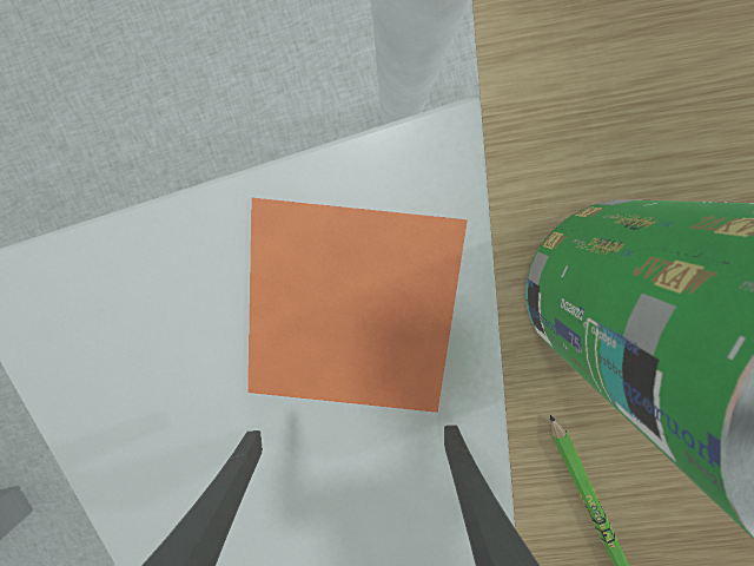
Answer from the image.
The side offset from the fingertips to the tile at 351,303 works out to 0.1 inches to the left.
For the fingers to point right at the pencil at 587,493, the wrist-cam view says move down.
Measured sideways from the fingers, the position of the pencil at 587,493 is 4.5 inches to the right.
The move that takes the tool tip to the can at 661,328, in its own frame, is 2.9 inches to the right, 2.1 inches up and 1.4 inches back.
With respect to the fingers, the spot at pixel 600,12 is located on the right.
To point right at the spot at pixel 695,509, I need to shift 6.9 inches to the right and 3.0 inches down.
